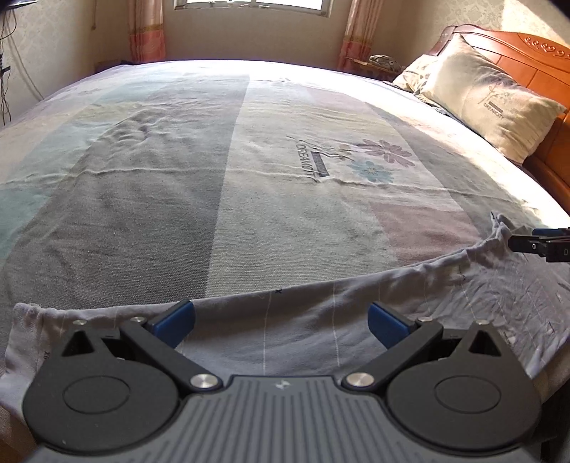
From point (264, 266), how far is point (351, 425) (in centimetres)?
17.2

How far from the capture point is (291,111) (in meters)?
0.510

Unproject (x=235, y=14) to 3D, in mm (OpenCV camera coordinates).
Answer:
(-410, -1999, 1690)

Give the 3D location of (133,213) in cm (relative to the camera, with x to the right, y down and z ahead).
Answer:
(-14.8, -2.7, 23.4)

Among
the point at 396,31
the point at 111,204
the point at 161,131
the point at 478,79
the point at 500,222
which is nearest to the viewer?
the point at 111,204

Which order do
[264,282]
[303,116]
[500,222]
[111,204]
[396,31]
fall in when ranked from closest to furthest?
[264,282] → [111,204] → [500,222] → [303,116] → [396,31]

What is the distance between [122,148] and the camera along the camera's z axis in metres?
0.328

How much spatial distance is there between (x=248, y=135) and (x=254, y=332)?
317mm

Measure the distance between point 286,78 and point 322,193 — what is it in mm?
704

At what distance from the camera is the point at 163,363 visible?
6.5cm

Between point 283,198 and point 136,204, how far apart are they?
15.6 cm

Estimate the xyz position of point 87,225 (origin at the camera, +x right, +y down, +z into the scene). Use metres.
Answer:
(-0.196, -0.014, 0.214)

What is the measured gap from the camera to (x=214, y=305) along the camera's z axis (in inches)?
6.66

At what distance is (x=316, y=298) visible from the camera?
18.7cm

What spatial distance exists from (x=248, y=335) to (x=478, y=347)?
0.135m

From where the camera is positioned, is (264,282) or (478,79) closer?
(264,282)

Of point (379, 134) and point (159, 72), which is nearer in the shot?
point (379, 134)

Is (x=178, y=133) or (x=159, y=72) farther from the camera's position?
(x=159, y=72)

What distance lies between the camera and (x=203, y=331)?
0.528ft

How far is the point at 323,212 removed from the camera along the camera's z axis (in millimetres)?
274

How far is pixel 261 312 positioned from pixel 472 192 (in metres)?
0.436

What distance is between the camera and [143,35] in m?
1.522

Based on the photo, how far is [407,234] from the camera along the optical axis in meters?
0.270
